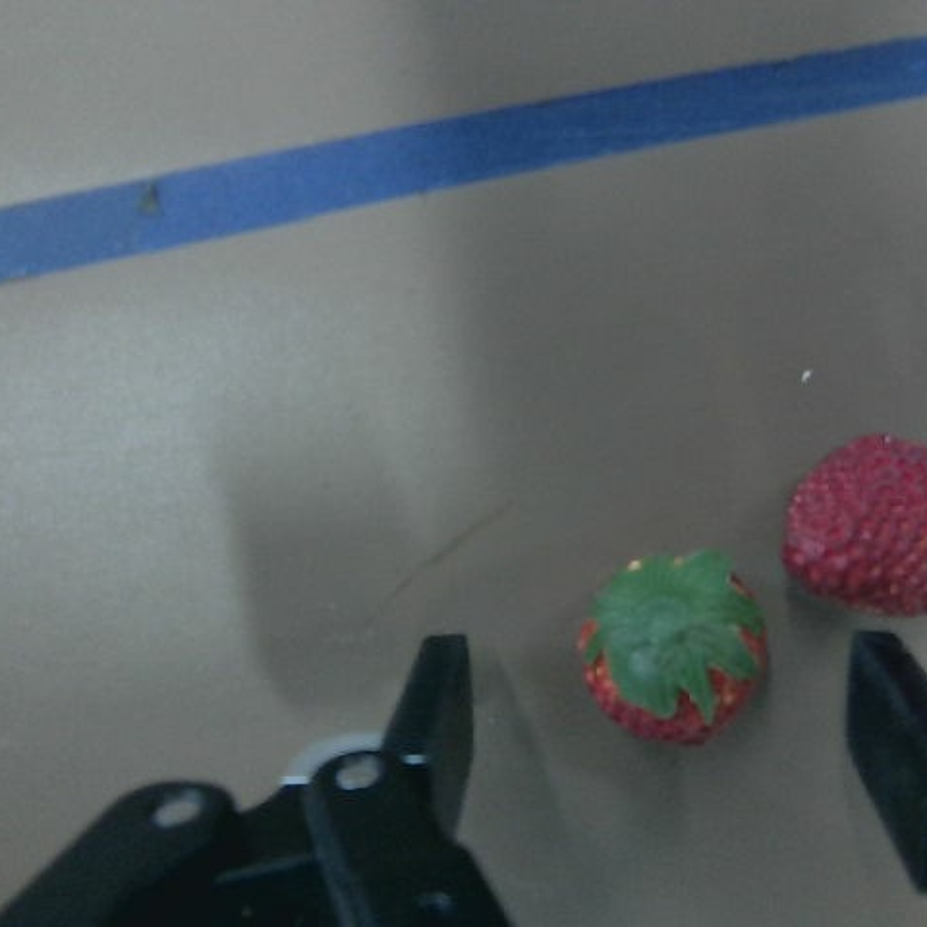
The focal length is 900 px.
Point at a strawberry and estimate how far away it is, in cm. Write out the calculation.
Location: (673, 636)
Edges: (607, 713), (738, 582)
Size in the image = √((738 - 607)² + (713 - 582)²) = 185 px
Physical size ≈ 3.0 cm
Distance = focal length · physical size / size in the image = 900 · 3.0 / 185 = 14.6 cm
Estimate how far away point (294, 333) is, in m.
0.137
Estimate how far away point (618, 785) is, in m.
0.171
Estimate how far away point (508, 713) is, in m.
0.162
